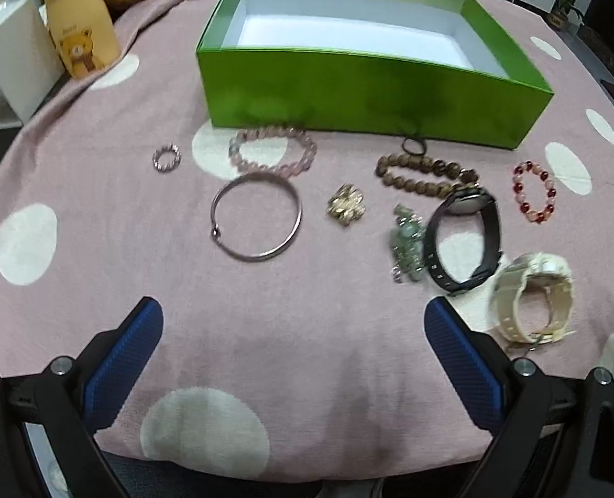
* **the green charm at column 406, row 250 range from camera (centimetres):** 18.7
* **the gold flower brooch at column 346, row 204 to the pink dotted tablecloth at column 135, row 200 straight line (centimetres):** 14.4
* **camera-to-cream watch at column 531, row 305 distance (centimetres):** 18.9
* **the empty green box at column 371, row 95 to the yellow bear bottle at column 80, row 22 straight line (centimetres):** 29.3
